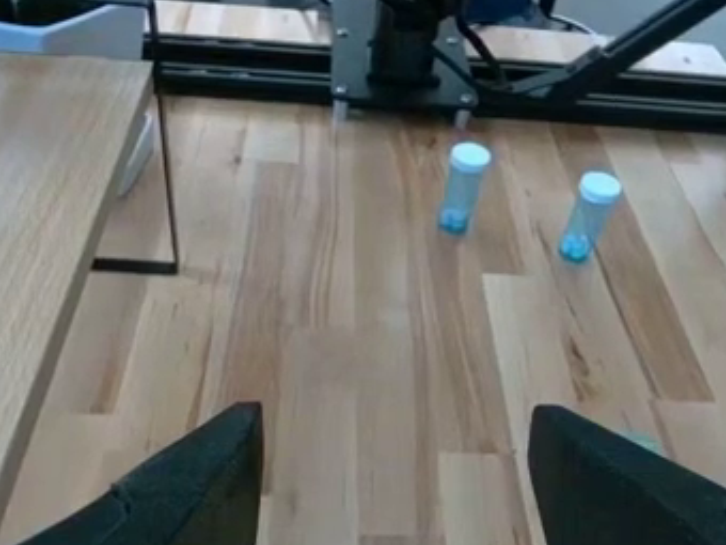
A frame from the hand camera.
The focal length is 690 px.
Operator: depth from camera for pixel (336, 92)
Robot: 59.5 centimeters
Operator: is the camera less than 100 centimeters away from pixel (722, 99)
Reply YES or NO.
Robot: YES
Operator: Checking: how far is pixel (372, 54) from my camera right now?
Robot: 61.4 centimeters
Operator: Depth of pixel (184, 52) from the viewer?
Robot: 63.0 centimeters
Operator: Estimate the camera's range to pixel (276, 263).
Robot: 46.9 centimeters
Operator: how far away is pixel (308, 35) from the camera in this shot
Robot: 68.5 centimeters
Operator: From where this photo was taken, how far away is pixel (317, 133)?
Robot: 58.7 centimeters
